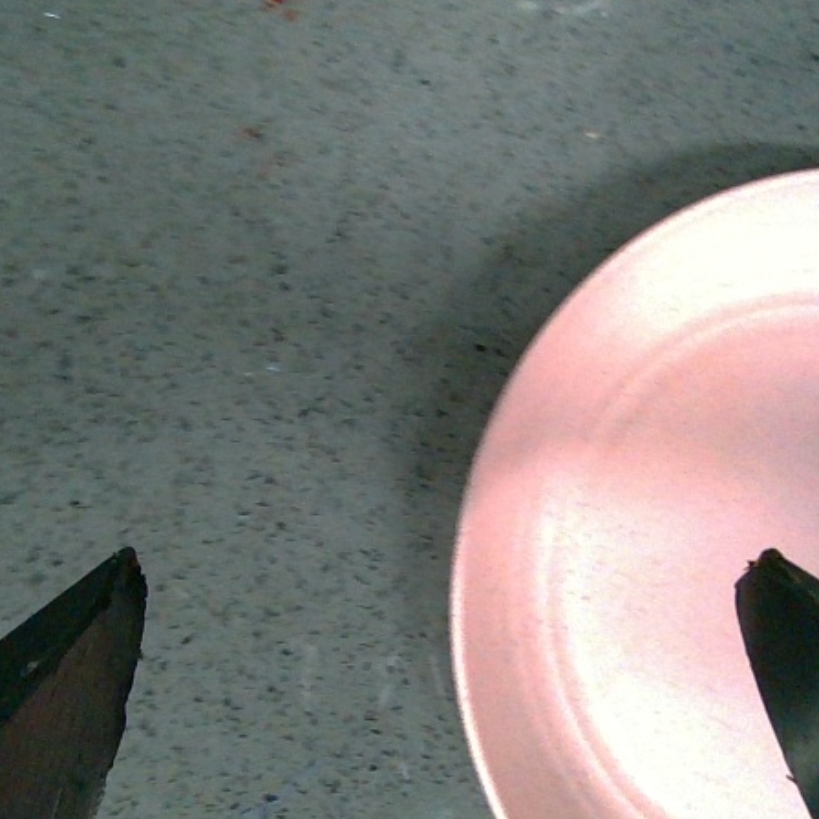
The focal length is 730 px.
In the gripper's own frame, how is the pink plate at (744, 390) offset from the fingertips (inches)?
Right 3.8 inches; down 1.1 inches; forward 4.3 inches.
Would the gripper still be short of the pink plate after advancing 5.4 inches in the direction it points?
No.
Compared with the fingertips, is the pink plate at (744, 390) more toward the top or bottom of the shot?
Top.
